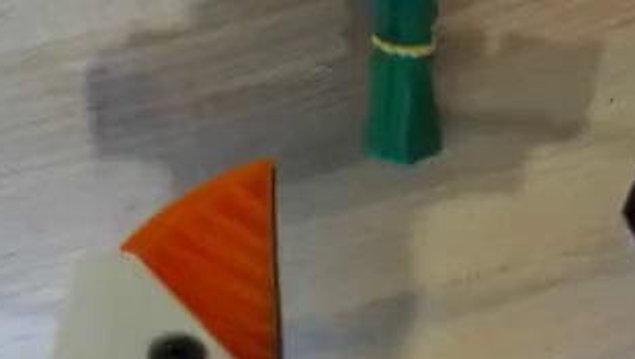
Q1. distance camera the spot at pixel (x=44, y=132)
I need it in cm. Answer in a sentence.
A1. The spot at pixel (x=44, y=132) is at a depth of 25.3 centimetres.

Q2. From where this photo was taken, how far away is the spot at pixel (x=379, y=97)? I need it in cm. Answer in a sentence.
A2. The camera is separated from the spot at pixel (x=379, y=97) by 27.0 centimetres.

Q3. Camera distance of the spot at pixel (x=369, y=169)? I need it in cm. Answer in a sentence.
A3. Seen from the camera, the spot at pixel (x=369, y=169) lies at a depth of 28.6 centimetres.

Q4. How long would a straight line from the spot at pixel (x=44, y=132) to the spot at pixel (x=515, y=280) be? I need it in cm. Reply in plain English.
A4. Straight-line distance, the spot at pixel (x=44, y=132) to the spot at pixel (x=515, y=280): 19.2 centimetres.

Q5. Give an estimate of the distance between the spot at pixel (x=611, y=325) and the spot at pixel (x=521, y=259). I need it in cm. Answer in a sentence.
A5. A straight line from the spot at pixel (x=611, y=325) to the spot at pixel (x=521, y=259) would be 5.7 centimetres long.

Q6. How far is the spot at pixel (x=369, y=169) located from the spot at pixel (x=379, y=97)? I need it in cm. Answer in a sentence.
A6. The distance separating the spot at pixel (x=369, y=169) and the spot at pixel (x=379, y=97) is roughly 3.0 centimetres.

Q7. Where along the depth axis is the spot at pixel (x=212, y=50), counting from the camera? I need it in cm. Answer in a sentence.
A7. The camera's distance to the spot at pixel (x=212, y=50) comes out to 25.5 centimetres.

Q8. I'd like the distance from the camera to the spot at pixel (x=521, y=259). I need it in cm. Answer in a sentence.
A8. The camera is separated from the spot at pixel (x=521, y=259) by 30.6 centimetres.

